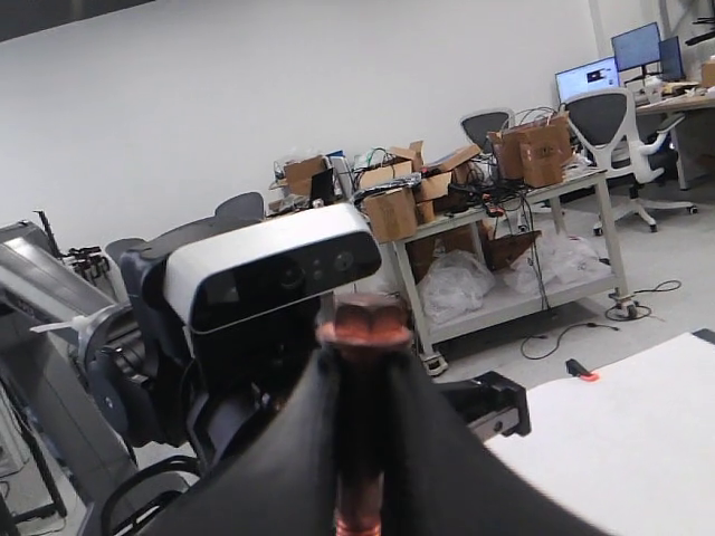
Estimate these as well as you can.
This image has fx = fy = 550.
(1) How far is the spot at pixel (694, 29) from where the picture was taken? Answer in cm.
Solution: Approx. 428.4 cm.
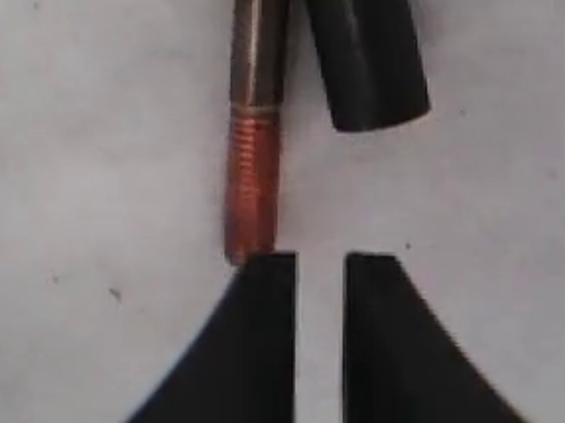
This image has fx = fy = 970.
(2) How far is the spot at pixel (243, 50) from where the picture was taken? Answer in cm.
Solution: Approx. 16.2 cm.
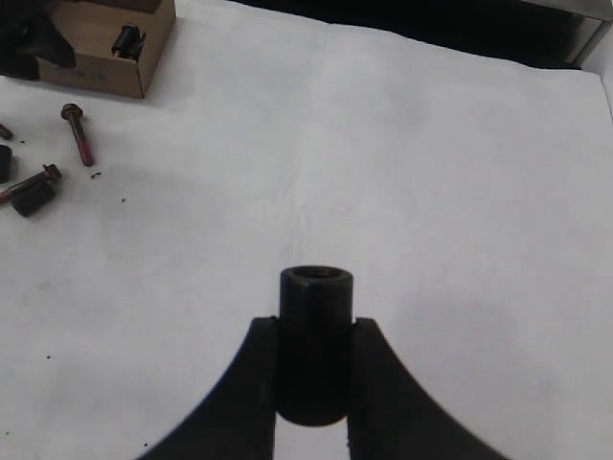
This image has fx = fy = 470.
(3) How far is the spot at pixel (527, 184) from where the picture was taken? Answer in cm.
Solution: Approx. 52.8 cm.
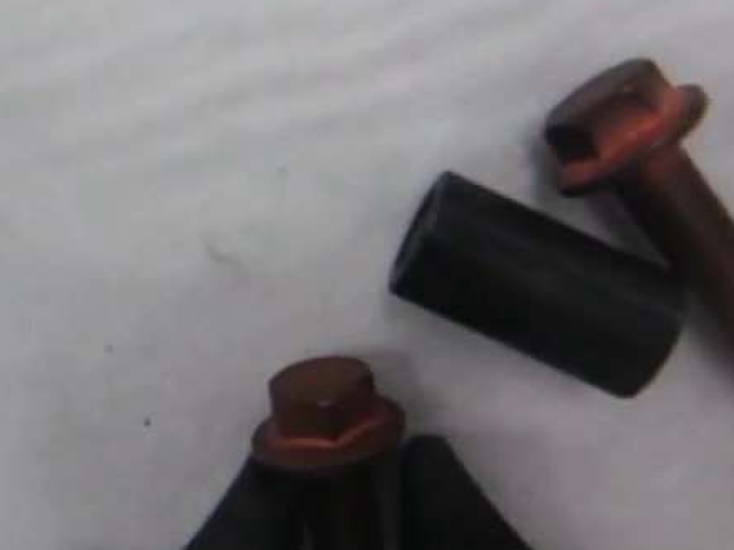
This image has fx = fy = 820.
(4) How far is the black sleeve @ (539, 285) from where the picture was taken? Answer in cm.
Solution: Approx. 10.0 cm.
